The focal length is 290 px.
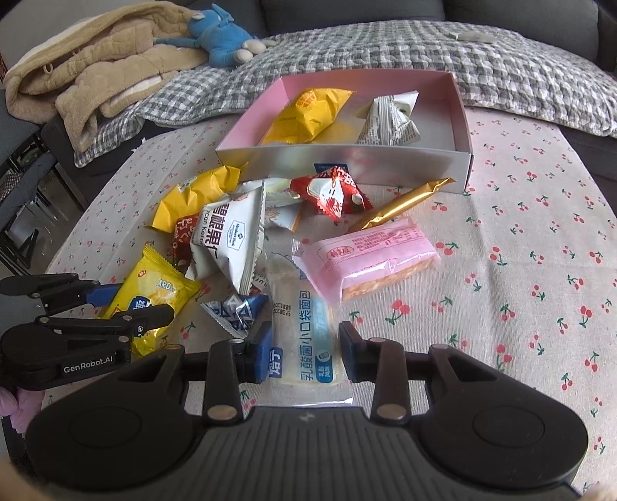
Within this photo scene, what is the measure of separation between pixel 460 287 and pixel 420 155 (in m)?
0.11

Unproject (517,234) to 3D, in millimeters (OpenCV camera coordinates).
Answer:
(172, -22, 187)

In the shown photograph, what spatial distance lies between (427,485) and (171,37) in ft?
3.76

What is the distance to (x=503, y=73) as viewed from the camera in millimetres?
270

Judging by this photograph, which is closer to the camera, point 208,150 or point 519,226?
point 519,226

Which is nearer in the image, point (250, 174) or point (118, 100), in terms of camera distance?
point (250, 174)

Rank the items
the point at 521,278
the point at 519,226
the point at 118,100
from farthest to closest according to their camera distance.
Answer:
the point at 118,100
the point at 519,226
the point at 521,278

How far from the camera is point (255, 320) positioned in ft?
0.63

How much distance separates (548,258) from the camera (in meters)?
0.17

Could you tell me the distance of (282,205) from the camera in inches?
9.14

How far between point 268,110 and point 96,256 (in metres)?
0.31

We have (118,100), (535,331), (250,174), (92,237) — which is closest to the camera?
(535,331)

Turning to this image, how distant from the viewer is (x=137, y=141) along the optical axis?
0.55m

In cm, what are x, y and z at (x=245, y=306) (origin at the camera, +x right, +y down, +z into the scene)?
(-4.0, 2.9, 18.4)

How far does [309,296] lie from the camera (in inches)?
5.49

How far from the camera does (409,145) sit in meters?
0.27

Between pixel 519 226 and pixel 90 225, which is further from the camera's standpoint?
pixel 90 225

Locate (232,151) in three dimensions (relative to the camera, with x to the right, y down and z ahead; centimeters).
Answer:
(-7.4, -11.2, 27.0)

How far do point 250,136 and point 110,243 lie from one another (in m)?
0.24

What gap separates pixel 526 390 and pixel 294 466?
60 millimetres

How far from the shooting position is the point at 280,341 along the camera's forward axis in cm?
13.0

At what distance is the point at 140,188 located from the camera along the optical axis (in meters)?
0.39

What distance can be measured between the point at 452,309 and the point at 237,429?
16.1 centimetres
